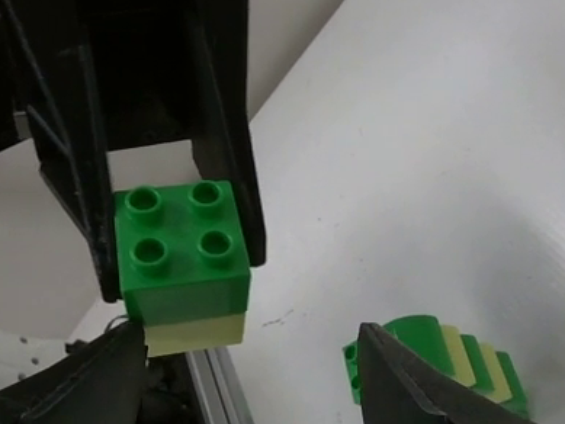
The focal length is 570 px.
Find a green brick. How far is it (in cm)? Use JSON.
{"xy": [182, 257], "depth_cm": 14.1}
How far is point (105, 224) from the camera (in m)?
0.146
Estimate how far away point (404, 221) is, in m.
0.468
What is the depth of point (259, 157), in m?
0.665
